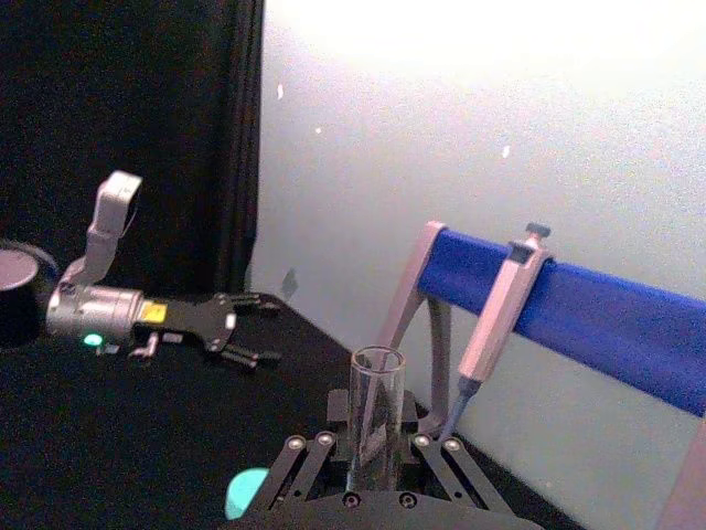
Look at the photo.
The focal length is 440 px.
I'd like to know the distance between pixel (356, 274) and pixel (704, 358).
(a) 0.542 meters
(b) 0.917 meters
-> a
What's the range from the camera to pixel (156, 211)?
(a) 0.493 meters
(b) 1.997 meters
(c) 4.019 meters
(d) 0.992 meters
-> d
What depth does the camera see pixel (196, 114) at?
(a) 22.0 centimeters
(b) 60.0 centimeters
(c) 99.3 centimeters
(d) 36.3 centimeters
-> c
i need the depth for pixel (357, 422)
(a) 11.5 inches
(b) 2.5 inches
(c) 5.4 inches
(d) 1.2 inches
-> c
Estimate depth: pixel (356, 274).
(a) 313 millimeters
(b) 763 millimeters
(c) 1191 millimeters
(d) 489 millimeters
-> b
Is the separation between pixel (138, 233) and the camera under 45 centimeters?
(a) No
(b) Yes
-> a
